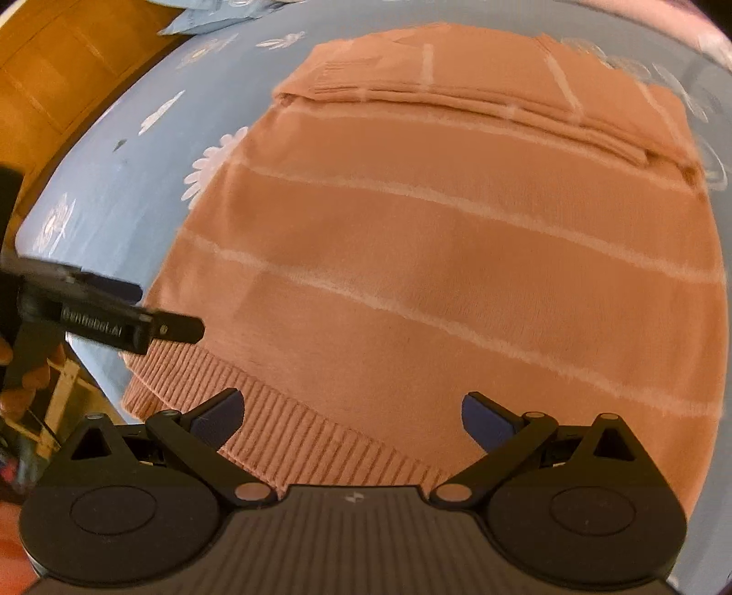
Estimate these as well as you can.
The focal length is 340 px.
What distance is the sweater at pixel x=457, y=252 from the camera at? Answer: 8.0 inches.
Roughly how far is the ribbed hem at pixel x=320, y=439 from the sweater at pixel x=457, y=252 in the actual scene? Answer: 5.5 inches.
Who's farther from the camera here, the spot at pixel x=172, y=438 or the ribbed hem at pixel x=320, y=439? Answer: The ribbed hem at pixel x=320, y=439.
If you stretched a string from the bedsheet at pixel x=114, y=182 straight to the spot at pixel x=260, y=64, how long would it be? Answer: 12.7 inches.
